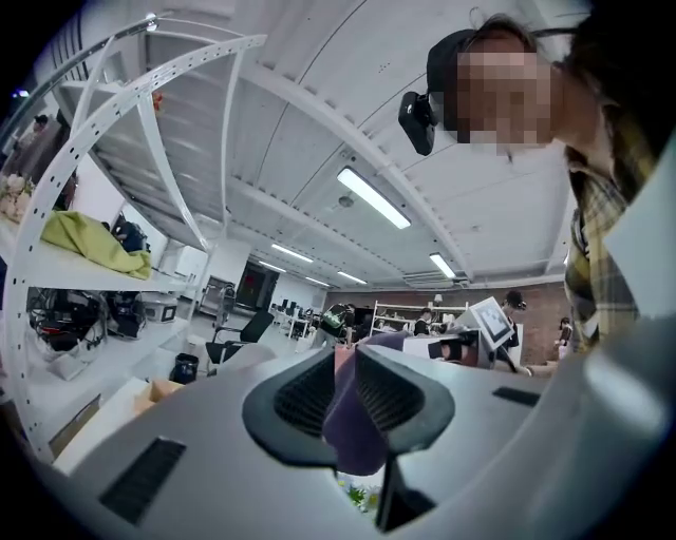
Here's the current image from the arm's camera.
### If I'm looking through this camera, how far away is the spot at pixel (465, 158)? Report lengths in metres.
1.242

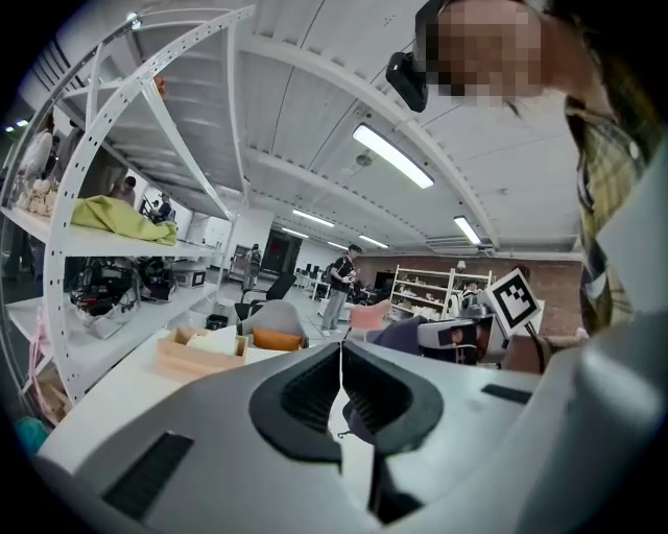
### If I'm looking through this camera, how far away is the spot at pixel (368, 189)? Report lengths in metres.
2.852

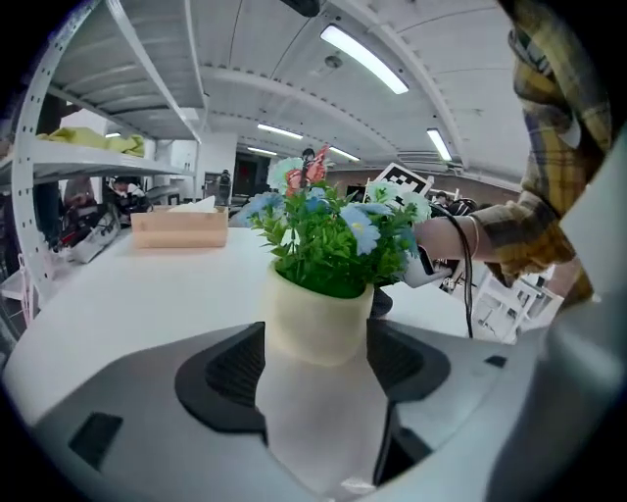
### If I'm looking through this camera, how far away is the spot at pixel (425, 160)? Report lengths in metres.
3.108

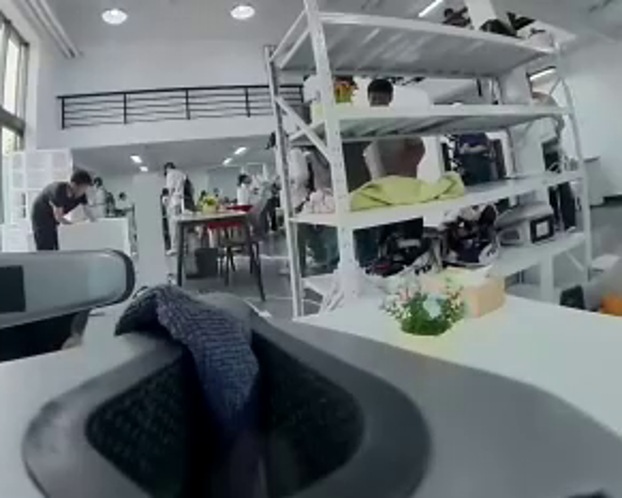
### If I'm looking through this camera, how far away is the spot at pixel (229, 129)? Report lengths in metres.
6.929

